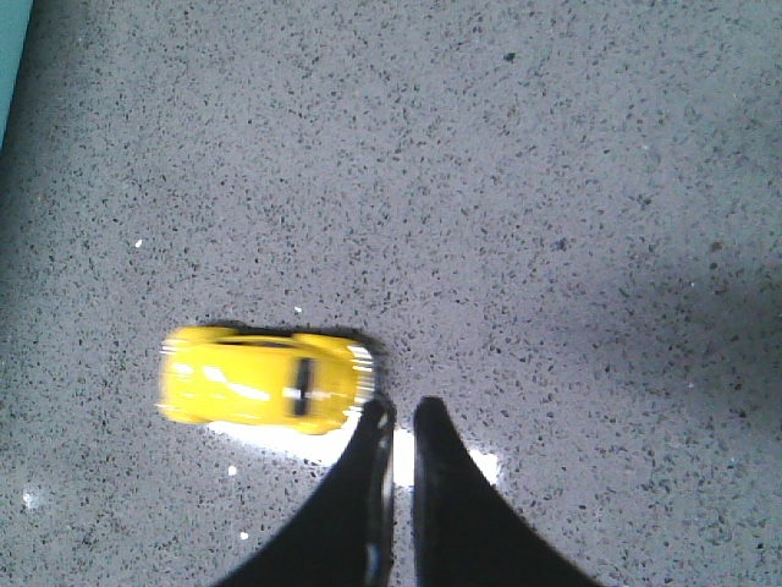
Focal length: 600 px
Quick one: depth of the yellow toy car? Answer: The yellow toy car sits about 263 millimetres away.
